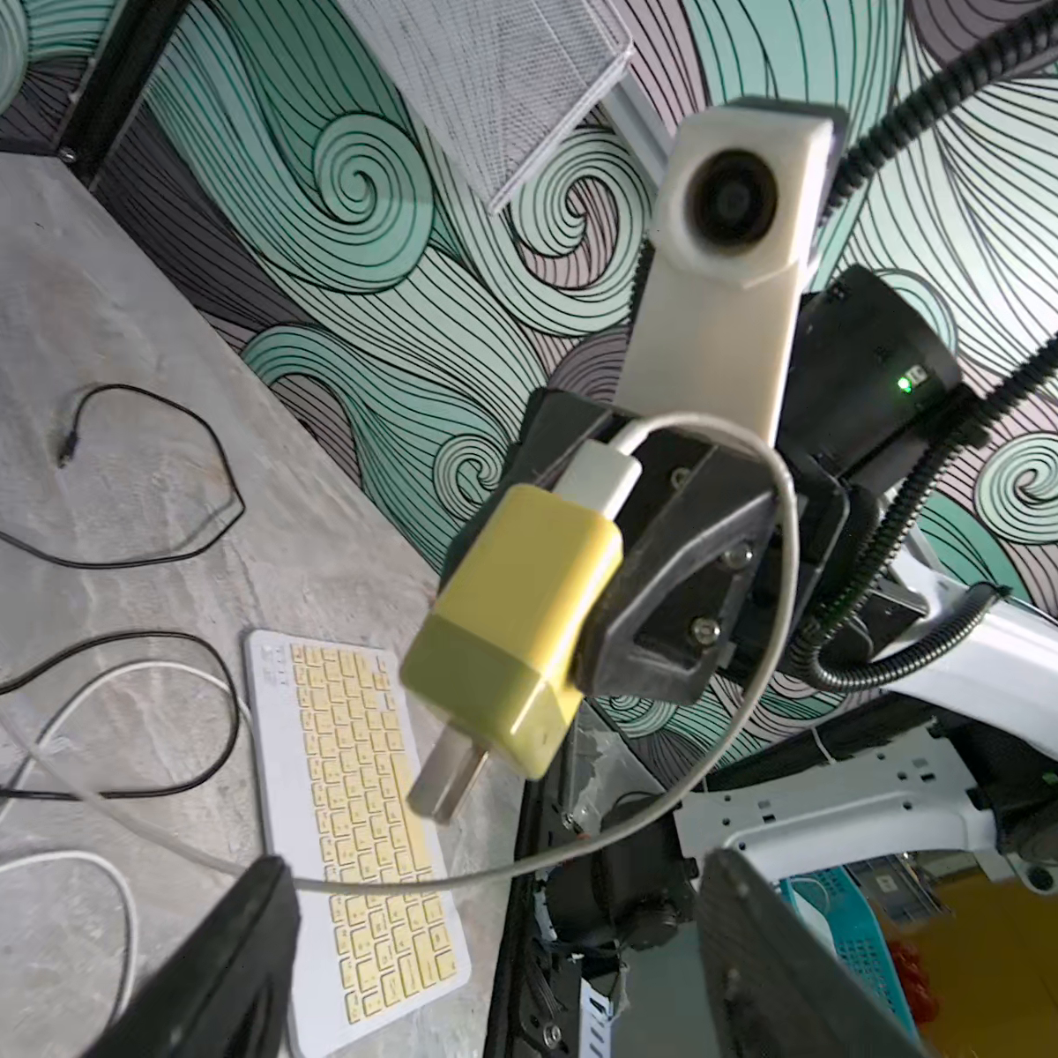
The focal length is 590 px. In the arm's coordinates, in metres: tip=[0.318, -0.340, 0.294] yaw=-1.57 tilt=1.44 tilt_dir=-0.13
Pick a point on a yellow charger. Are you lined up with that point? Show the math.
Yellow charger: pixel (521, 623)
Where the gripper would land, going straight down: below the picture
Offset right in the picture ~ -0.012 m
Offset up in the picture ~ 0.030 m
Picture right, in the arm's axes = (cos(yaw), sin(yaw)) = (cos(-1.57), sin(-1.57)) = (0.001, -1.000)
Picture up, in the arm's axes = (-sin(yaw), cos(yaw)) = (1.000, 0.001)
Move = offset right * picture right + offset up * picture up = -0.012 * (0.001, -1.000) + 0.030 * (1.000, 0.001) = (0.030, 0.012) m
Target = tip + move = (0.318, -0.340) + (0.030, 0.012) = (0.348, -0.328) m
Length of the move = sqrt(0.030**2 + 0.012**2) = 0.032 m
Lined up (within 0.02 m)? 0.032 >= 0.02, so no
